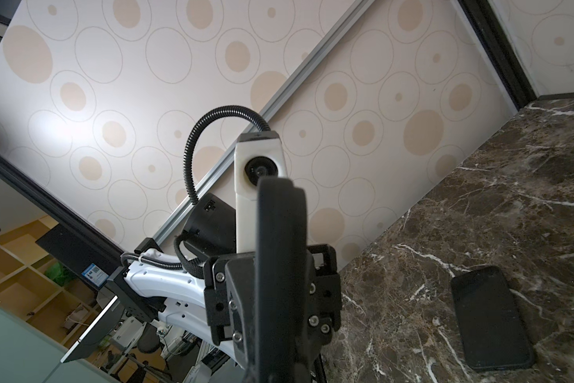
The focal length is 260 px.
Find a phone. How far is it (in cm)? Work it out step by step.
Position in the image: (498, 348)
Edge pixels: (475, 270), (503, 369)
Size in pixels = √((503 - 475)² + (369 - 270)²) = 103 px
True size ≈ 14.8 cm
Depth = focal length × true size / size in pixels = 260 × 14.8 / 103 = 37.4 cm
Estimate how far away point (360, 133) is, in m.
0.678
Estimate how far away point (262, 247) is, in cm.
6.8
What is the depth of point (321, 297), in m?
0.197
